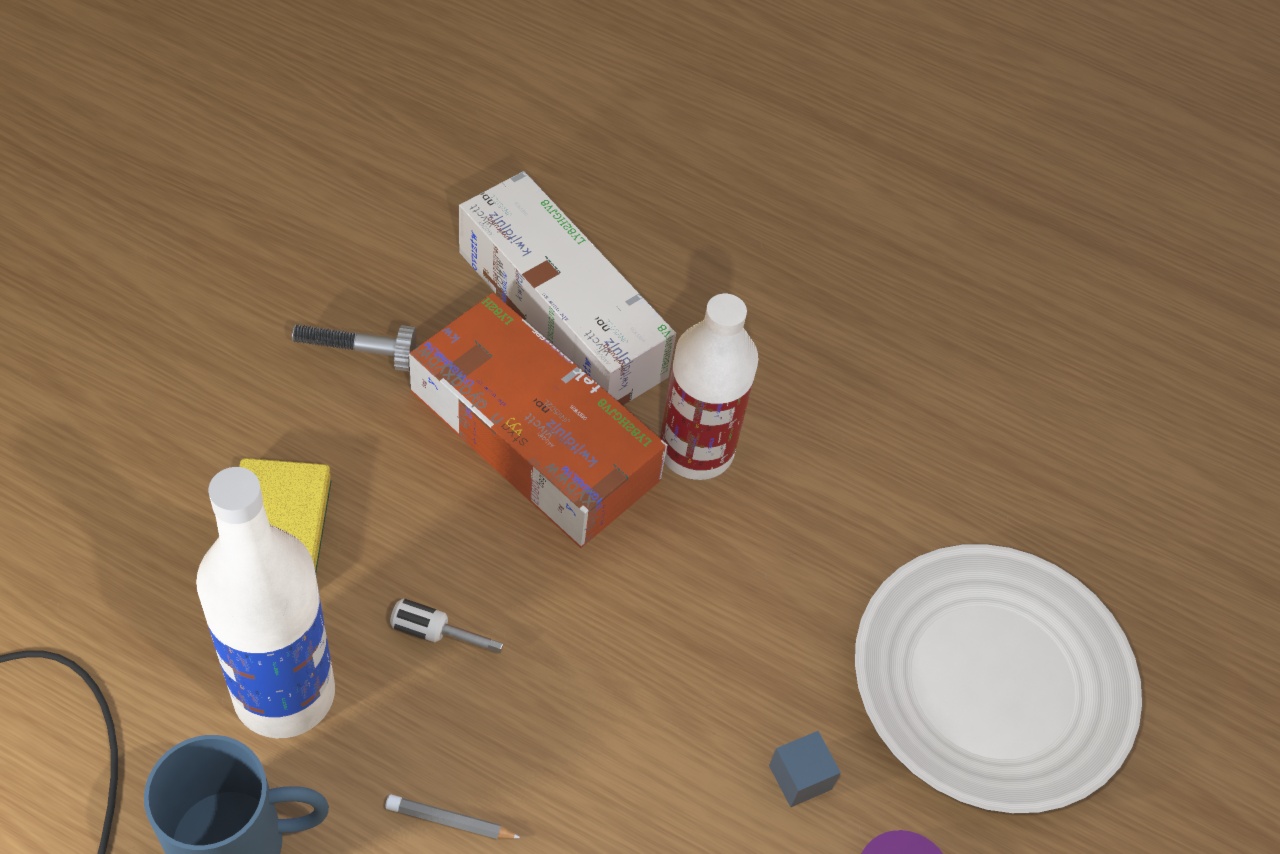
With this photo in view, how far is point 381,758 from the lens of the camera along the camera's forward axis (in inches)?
47.33

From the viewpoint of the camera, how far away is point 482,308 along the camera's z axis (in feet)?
4.454

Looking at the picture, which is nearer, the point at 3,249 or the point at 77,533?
the point at 77,533

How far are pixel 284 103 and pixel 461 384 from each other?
15.76 inches

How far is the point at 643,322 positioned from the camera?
135.4cm

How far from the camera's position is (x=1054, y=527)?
1.359 m

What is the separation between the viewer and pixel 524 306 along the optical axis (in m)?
1.401

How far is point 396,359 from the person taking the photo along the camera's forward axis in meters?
1.362

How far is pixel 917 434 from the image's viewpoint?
139.8 centimetres

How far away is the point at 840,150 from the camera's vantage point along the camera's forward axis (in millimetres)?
1567

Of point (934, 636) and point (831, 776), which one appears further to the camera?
point (934, 636)

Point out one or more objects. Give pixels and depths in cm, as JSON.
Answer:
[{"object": "screwdriver", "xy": [434, 625], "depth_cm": 123.7}, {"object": "box", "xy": [537, 418], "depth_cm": 130.4}]

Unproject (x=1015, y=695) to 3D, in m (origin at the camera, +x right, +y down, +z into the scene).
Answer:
(0.293, 0.209, 1.269)

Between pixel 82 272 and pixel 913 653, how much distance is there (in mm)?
777

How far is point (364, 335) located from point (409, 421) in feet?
0.273

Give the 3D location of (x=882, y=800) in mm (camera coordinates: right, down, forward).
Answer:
(181, 279, 1218)

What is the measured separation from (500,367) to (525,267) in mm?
99

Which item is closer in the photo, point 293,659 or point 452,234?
point 293,659
